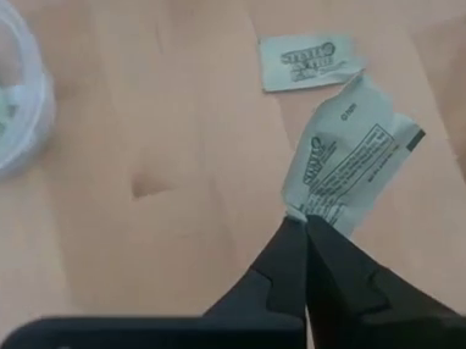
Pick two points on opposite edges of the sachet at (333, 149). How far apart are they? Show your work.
Actual size ≈ 2.7 cm
Edges: (305, 129), (384, 186)
Size in pixels = √((384 - 305)² + (186 - 129)²) = 97 px
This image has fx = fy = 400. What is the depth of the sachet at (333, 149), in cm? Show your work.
Depth = focal length · actual size / size in pixels = 400 · 2.7 / 97 = 11.1 cm
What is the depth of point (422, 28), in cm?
24.6
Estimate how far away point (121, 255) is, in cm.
22.0
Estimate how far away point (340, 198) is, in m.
0.11
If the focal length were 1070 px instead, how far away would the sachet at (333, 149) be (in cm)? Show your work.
Depth = focal length · actual size / size in pixels = 1070 · 2.7 / 97 = 29.8 cm
